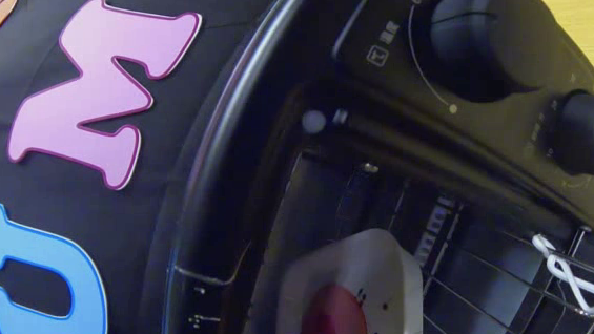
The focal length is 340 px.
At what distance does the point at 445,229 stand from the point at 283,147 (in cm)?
16.4

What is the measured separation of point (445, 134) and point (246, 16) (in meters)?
0.641

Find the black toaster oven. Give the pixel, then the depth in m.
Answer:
(466, 86), 0.077 m

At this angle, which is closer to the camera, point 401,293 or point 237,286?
point 237,286

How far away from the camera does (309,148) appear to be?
0.077 meters

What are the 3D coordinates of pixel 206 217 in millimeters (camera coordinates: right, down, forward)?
(-19, 11, 68)

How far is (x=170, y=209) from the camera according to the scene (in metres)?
0.585

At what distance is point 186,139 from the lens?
23.37 inches

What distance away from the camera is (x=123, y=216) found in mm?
564

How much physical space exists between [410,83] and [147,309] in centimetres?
65.8

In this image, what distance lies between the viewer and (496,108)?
3.29 inches

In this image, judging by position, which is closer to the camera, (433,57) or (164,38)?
(433,57)

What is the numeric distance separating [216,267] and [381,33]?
0.067 m

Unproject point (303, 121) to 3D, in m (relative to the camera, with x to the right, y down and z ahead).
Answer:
(0.001, -0.011, 0.073)

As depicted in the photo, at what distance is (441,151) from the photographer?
0.085 meters

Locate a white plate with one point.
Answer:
(360,285)

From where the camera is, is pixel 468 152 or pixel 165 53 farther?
pixel 165 53

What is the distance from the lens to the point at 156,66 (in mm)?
576

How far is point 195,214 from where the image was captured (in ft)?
0.225
